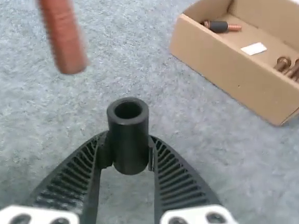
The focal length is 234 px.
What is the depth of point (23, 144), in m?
0.251
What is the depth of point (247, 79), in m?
0.293
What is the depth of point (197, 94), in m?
0.324
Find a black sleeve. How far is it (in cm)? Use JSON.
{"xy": [127, 127], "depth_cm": 10.9}
